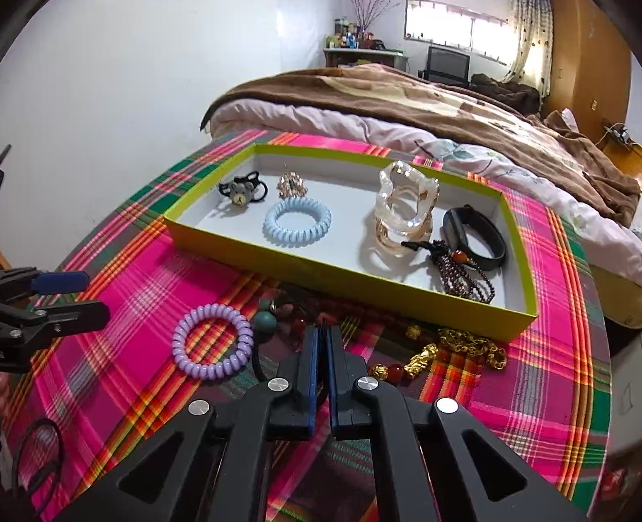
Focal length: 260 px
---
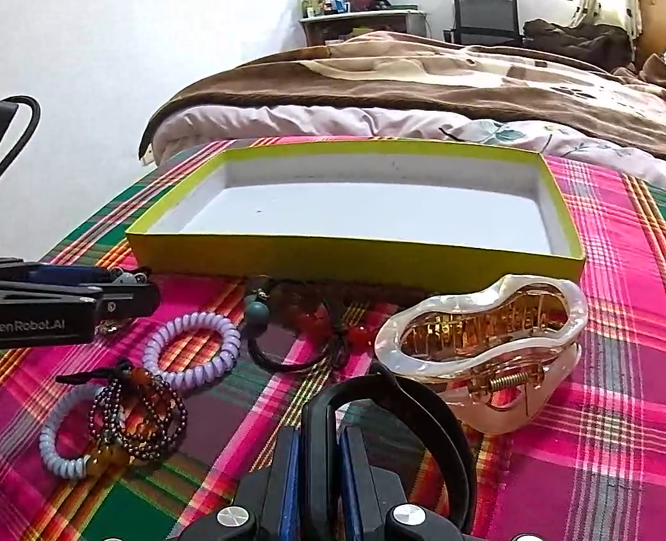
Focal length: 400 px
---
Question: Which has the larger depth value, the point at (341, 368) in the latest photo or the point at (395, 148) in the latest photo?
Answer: the point at (395, 148) in the latest photo

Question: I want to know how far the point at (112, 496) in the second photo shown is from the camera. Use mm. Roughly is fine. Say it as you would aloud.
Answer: one hundred twenty-eight millimetres

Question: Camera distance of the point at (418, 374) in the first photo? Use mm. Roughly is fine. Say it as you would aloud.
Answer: one hundred twenty-eight millimetres

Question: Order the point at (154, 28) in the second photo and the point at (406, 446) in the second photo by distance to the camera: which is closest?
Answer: the point at (406, 446) in the second photo

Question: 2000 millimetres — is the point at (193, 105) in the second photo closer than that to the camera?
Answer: yes

